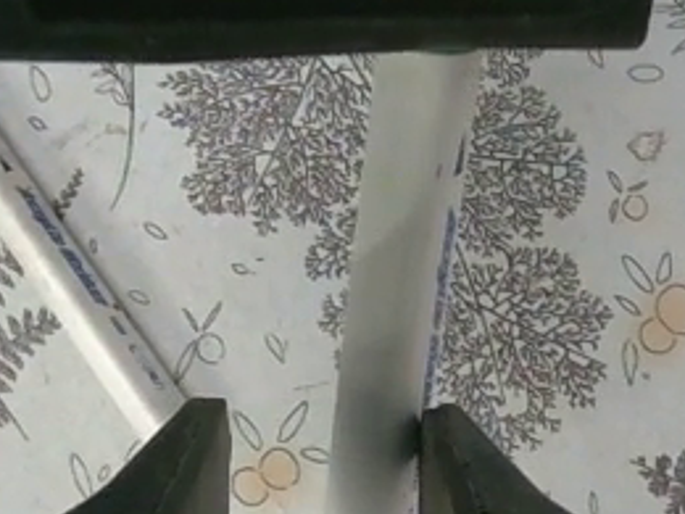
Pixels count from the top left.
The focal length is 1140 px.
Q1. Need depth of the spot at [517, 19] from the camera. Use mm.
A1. 122 mm

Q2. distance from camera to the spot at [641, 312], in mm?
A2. 253 mm

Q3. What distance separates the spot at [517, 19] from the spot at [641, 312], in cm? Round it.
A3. 14 cm

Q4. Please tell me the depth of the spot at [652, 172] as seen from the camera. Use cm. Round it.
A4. 25 cm

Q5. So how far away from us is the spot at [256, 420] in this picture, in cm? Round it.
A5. 26 cm

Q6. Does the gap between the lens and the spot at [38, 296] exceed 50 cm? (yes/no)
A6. No

